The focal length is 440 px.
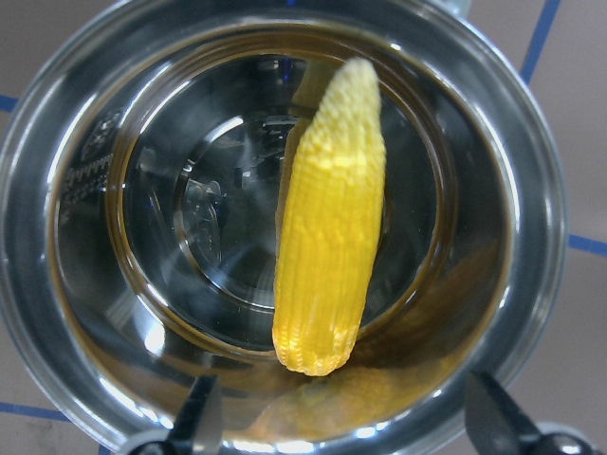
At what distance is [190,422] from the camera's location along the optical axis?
11.8 cm

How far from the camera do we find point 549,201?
17.7cm

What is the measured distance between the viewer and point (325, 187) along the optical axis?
0.192 metres

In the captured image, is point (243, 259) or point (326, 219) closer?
point (326, 219)

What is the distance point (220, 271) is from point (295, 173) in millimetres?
104

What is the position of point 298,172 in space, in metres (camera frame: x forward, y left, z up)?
(0.200, 0.004, 0.025)

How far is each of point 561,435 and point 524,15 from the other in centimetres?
24.9

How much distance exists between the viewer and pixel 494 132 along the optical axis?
0.173m

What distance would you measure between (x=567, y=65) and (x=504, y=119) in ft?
0.497

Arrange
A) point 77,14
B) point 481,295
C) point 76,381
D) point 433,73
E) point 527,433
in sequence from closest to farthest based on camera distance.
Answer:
point 527,433 → point 433,73 → point 76,381 → point 481,295 → point 77,14

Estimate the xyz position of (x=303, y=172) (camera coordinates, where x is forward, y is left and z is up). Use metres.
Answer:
(0.197, 0.002, 0.025)

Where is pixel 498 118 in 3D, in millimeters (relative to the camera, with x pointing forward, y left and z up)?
(169, -73, 42)

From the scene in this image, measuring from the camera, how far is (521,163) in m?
0.175

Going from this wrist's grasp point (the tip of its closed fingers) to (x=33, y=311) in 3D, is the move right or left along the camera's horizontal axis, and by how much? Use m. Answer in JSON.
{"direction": "left", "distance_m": 0.122}

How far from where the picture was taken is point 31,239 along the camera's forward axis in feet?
0.557

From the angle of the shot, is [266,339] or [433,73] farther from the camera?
[266,339]

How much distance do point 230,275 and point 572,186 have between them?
9.45 inches

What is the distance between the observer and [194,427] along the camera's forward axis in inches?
4.57

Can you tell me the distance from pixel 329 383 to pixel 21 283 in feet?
0.537

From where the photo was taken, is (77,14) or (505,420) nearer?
(505,420)

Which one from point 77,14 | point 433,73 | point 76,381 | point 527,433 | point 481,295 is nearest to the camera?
point 527,433

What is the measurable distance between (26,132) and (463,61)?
156 mm

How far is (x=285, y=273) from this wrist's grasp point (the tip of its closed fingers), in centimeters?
7.2

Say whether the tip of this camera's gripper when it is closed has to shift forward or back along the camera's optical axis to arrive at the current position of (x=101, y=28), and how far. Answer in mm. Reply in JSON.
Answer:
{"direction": "back", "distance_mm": 23}

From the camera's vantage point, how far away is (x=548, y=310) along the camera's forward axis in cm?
19.3

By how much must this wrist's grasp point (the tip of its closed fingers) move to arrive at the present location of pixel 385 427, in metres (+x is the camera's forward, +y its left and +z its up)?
(0.059, -0.027, -0.042)

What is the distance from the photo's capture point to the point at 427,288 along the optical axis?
25.7cm
